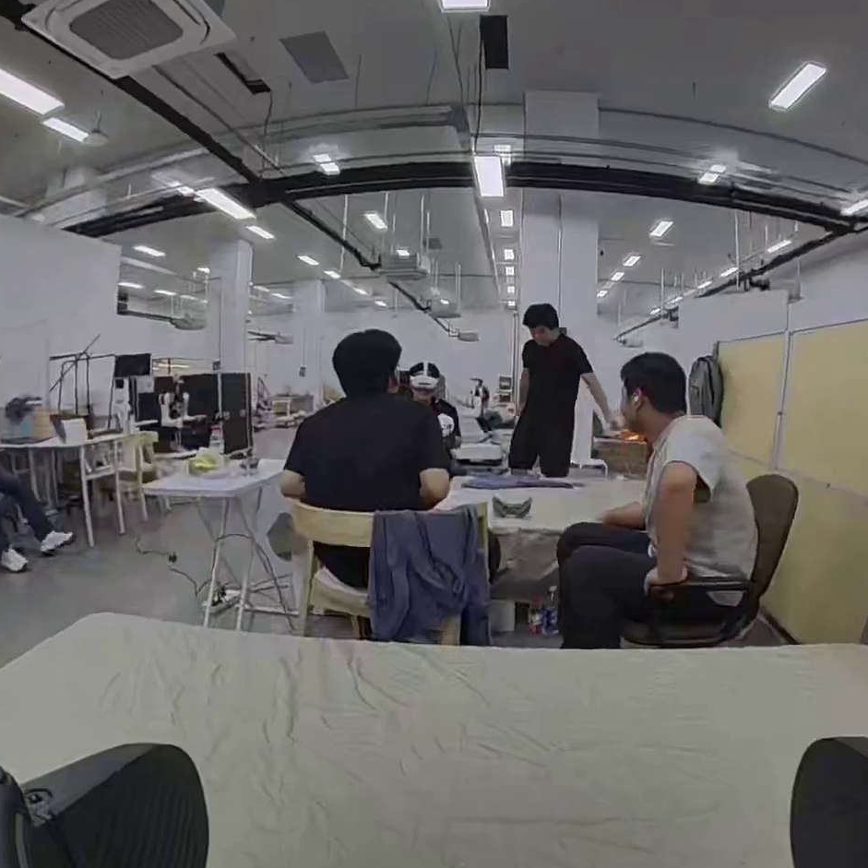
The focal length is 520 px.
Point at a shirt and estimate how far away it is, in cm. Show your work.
Pixel: (724, 531)
Edges: (696, 416), (702, 577)
Span in the image = √((702 − 696)² + (577 − 416)²) = 161 px
Real span ≈ 45.0 cm
Depth = focal length × real span / span in the image = 520 × 45.0 / 161 = 145.3 cm
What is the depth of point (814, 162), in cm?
609.0
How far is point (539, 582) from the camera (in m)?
2.10
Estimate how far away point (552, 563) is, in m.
2.08
